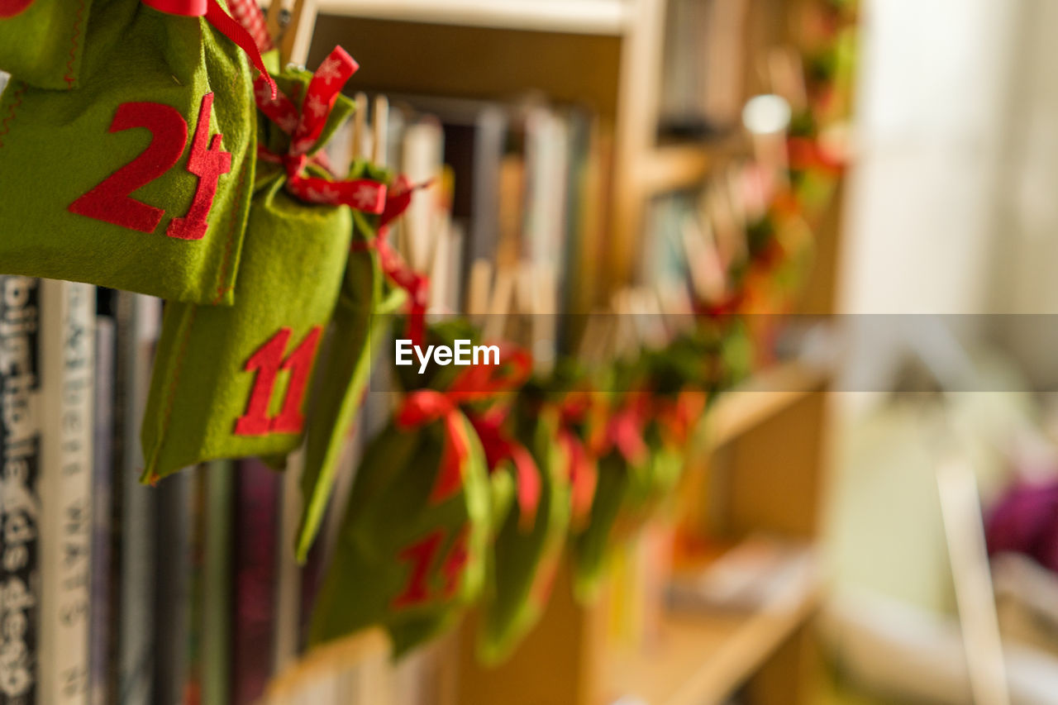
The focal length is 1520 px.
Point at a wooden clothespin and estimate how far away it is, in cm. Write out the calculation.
Pixel: (702, 260)
Opposite edges: (690, 215), (714, 301)
Size in pixels = sqrt((714 - 690)**2 + (301 - 215)**2) = 89 px
Actual size ~ 7.0 cm
Distance = focal length * actual size / size in pixels = 1520 * 7.0 / 89 = 119.6 cm
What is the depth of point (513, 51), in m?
1.01
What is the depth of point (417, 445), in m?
0.78
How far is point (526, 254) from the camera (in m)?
1.00
